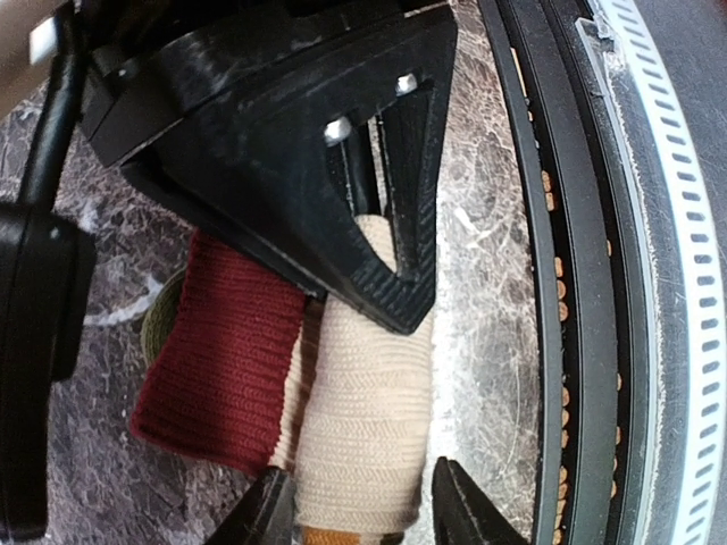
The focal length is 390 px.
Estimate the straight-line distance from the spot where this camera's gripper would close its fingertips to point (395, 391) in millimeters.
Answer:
25

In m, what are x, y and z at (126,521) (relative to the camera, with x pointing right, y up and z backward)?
(-0.084, -0.092, -0.107)

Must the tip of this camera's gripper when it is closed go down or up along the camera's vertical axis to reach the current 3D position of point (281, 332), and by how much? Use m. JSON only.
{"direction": "up", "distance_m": 0.035}

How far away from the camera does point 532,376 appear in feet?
0.424

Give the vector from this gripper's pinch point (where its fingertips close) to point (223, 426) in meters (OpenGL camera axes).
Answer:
(-0.037, 0.011, -0.004)

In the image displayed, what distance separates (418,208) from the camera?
0.089 m

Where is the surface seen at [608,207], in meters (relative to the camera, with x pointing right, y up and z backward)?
(0.112, 0.030, -0.145)

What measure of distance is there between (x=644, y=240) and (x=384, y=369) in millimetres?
135

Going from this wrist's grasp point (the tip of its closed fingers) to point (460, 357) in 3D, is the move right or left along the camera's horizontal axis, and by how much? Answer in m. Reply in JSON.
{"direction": "right", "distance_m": 0.034}

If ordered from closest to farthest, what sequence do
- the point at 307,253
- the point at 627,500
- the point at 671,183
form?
1. the point at 307,253
2. the point at 627,500
3. the point at 671,183

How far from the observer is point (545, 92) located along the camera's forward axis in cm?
15.0

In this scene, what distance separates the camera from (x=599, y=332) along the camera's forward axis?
134 millimetres

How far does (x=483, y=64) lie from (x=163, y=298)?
0.157 m

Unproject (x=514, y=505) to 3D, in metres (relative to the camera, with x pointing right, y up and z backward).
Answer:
(0.060, -0.087, -0.121)

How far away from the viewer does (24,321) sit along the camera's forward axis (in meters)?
0.034

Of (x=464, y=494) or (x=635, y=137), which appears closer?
(x=464, y=494)

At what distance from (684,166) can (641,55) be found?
7.3 cm

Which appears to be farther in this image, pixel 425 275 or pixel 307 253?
pixel 425 275

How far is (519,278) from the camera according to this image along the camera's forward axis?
134 mm

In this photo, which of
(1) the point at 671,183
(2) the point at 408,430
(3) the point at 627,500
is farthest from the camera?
(1) the point at 671,183

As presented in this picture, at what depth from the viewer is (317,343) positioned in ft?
0.375

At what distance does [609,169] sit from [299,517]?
0.594 ft

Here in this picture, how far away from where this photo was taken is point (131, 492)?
0.110 meters

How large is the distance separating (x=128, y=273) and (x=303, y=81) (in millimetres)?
108

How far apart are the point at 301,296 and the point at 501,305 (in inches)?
2.78

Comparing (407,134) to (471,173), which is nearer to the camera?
(407,134)

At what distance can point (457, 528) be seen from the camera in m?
0.066
